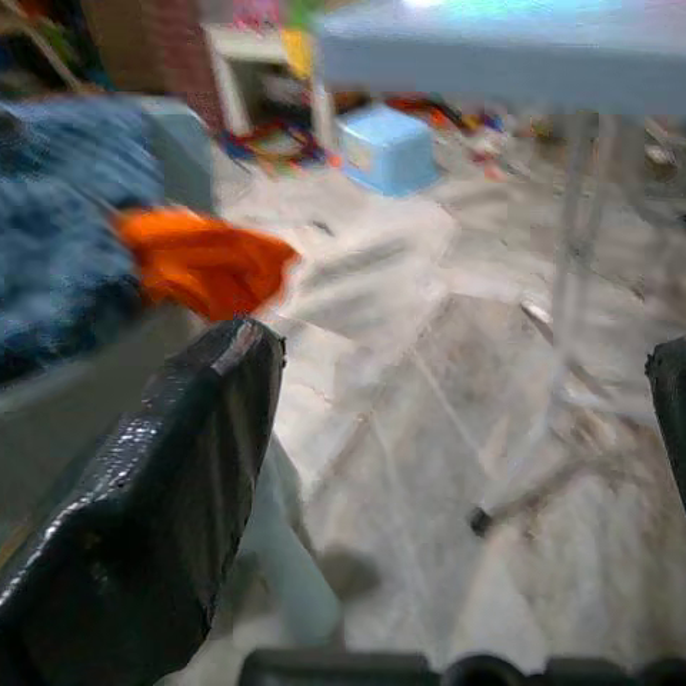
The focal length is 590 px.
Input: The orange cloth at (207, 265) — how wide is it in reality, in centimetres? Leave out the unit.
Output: 7.3
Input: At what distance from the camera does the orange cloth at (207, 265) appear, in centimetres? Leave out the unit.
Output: 44.2
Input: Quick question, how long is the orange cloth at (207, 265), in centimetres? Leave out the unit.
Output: 11.9
